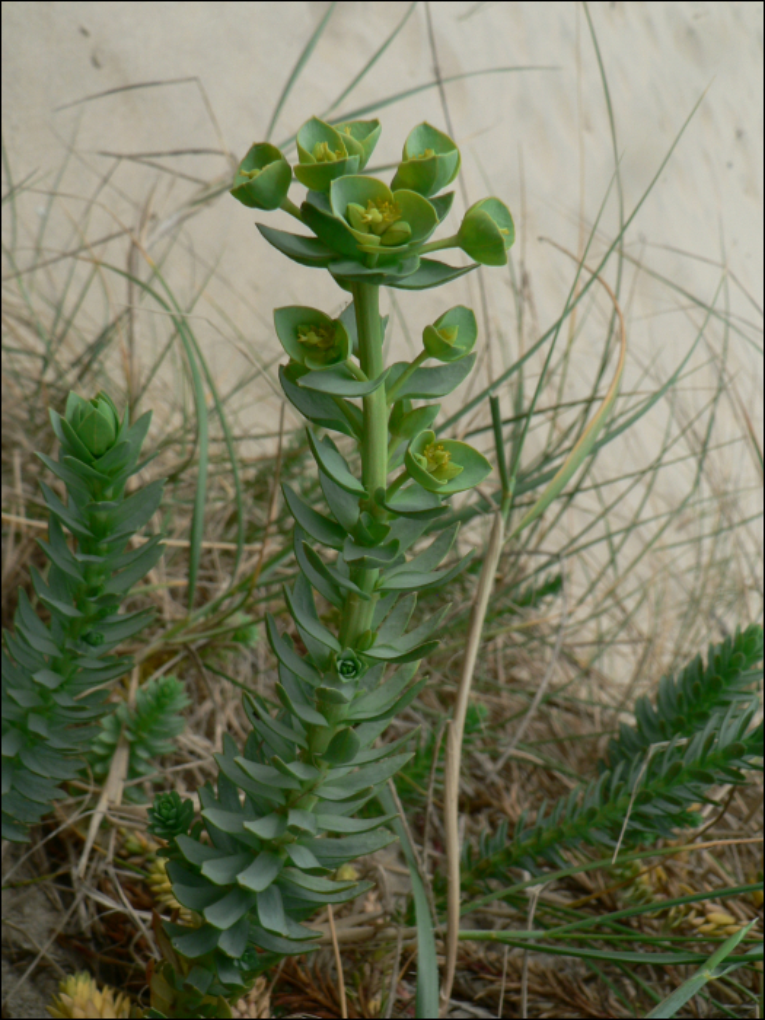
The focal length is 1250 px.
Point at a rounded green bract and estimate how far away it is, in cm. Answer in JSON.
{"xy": [312, 337], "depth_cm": 27.2}
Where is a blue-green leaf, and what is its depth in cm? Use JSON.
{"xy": [423, 579], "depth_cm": 29.1}
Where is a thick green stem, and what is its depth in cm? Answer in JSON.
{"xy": [369, 452], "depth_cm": 27.5}
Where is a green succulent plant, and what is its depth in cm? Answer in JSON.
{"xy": [340, 563], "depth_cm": 29.9}
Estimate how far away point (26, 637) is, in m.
0.35
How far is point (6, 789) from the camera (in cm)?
36.5
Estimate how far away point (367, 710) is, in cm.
30.2
